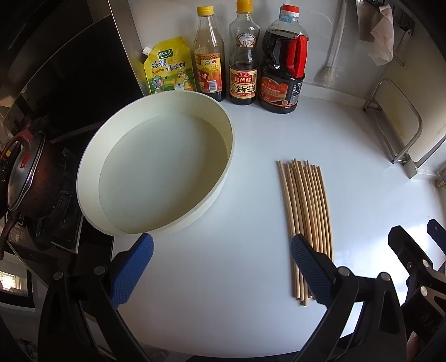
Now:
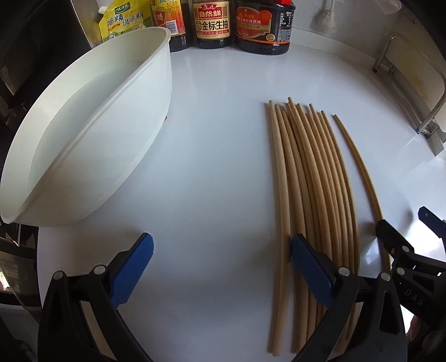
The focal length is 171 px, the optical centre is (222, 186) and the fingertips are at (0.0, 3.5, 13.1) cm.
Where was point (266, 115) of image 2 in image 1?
[278, 172]
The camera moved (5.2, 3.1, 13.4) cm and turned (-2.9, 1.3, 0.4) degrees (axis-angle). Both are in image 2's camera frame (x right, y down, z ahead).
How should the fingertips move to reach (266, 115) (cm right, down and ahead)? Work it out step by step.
Same point in image 1: (278, 172)
Lens distortion: too large to triangulate
Depth by eye ≈ 16.2 cm
Right of the camera ≈ 4.5 cm
Down from the camera ≈ -7.3 cm
From the fingertips = (right, down, depth) - fingertips = (4.5, -7.3, 16.2) - (0.0, 3.5, 13.1) = (4.5, -10.8, 3.1) cm
Between the fingers? no
